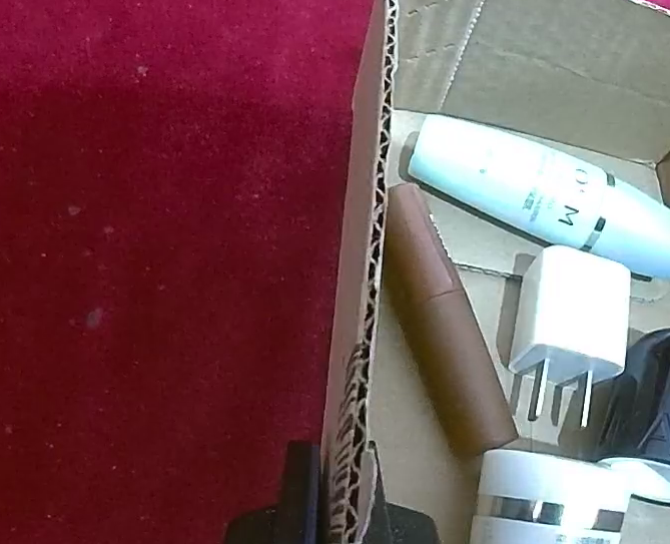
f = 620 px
- What's the camera's distance to the brown tube at pixel (446, 321)?
- It's 153 millimeters away.
- How far does the camera sit from the surface at (136, 288)?
- Roughly 173 millimeters from the viewpoint.
- Where in the image do you see a white plug adapter, and how far from the camera (in millimetres)?
- (566, 326), 146 millimeters
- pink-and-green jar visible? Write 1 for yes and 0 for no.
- 0
- Point to the pale blue bottle, then give the depth in millimetres.
- (546, 195), 161 millimeters
- Locate the white jar with one point.
- (546, 531)
